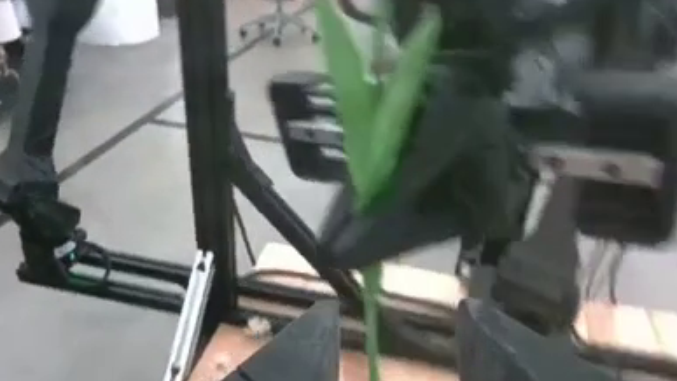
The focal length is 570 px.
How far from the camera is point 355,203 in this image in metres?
0.20

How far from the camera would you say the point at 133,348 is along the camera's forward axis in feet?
5.76

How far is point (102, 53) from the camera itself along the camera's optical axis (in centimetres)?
428.4

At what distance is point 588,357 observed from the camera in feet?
2.17

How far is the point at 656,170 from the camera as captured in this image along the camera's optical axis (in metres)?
0.19

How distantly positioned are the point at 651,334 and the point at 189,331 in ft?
1.89

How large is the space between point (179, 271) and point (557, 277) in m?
0.47

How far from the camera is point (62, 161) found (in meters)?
2.80

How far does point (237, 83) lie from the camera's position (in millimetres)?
3841

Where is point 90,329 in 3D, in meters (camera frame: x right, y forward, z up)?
(-0.806, 1.823, -0.452)

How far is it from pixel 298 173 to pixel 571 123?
14.8 centimetres

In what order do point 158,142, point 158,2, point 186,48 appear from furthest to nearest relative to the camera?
point 158,2 → point 158,142 → point 186,48

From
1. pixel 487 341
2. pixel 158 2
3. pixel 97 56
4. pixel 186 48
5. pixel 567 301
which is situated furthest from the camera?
pixel 158 2

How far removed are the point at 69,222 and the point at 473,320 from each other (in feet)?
2.40

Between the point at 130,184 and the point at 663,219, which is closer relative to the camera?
the point at 663,219

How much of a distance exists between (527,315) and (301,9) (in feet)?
15.33

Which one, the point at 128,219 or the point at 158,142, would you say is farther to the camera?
the point at 158,142

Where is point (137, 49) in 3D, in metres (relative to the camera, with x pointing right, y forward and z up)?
(-1.539, 4.422, 1.073)

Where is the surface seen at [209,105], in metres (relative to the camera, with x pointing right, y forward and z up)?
(-0.125, 0.555, 0.081)

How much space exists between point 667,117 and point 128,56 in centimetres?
448.4

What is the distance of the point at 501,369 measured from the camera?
8.1cm

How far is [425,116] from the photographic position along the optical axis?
0.20 m

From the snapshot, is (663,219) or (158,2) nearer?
(663,219)
